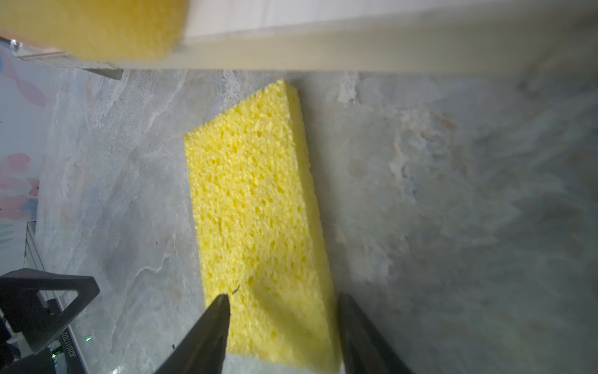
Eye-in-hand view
Looking through the camera, the bright yellow sponge at [255, 207] is about 0.102 m away.
Of the spot at [407, 288] and the spot at [161, 253], the one in front from the camera's view is the spot at [407, 288].
Of the spot at [288, 184] and the spot at [196, 187], the one sitting further away is the spot at [196, 187].
Measured from the camera, the spot at [387, 236] is 0.087 m away.
The distance from the camera to the spot at [383, 200] comes out to 0.088 m.
